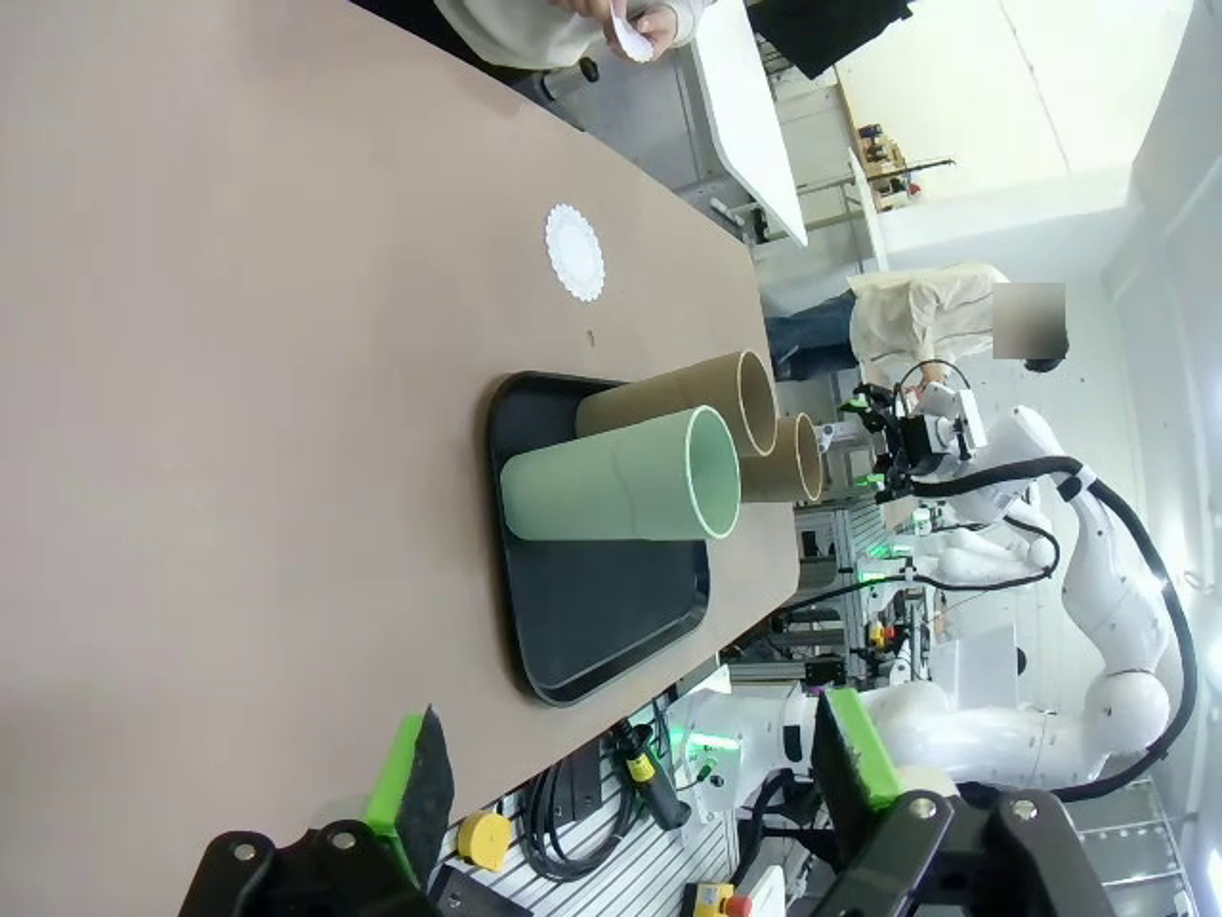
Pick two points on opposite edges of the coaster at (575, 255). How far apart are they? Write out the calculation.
True size ≈ 9.6 cm
Opposite edges: (563, 205), (586, 300)
Size in pixels = sqrt((586 - 563)^2 + (300 - 205)^2) = 98 px
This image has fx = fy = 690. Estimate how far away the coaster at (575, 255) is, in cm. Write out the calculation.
Distance from the camera = focal length * true size / size in pixels = 690 * 9.6 / 98 = 67.6 cm
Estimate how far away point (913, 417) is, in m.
0.832
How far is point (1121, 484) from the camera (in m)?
4.016
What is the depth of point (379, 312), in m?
0.423
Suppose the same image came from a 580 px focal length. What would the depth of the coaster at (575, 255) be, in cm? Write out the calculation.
Distance from the camera = focal length * true size / size in pixels = 580 * 9.6 / 98 = 56.8 cm
